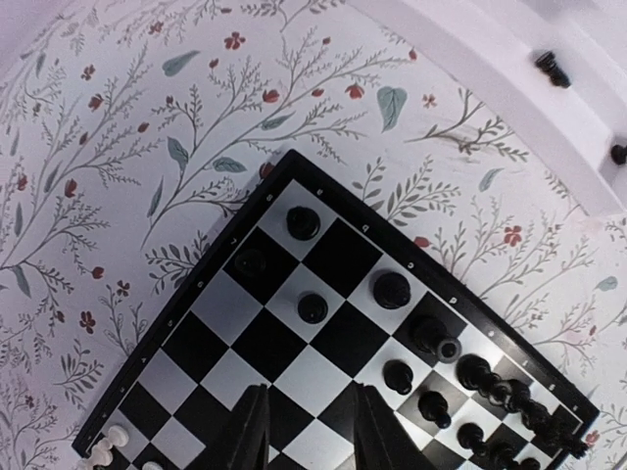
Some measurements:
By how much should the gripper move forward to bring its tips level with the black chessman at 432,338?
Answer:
About 6 cm.
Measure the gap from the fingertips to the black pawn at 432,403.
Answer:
Something like 10 cm.
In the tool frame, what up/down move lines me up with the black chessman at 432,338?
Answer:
Shift 3 cm down.
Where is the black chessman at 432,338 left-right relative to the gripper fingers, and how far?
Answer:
Something like 6 cm right.
